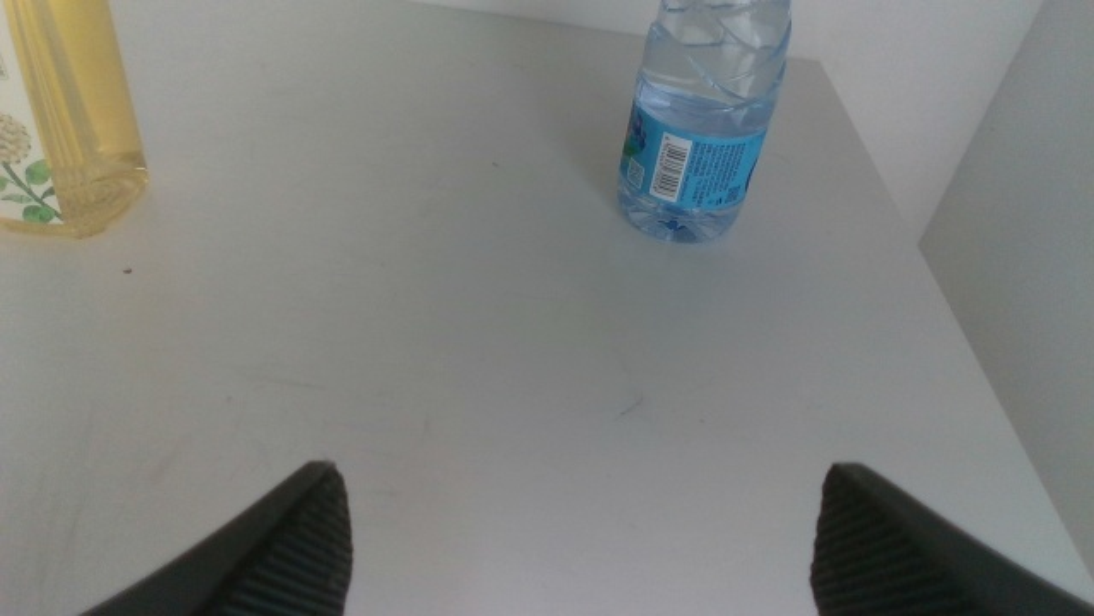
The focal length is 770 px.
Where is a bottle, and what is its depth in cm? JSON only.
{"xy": [720, 40], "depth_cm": 32.9}
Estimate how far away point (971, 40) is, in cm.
56.6
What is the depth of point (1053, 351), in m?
0.49
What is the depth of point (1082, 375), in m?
0.46
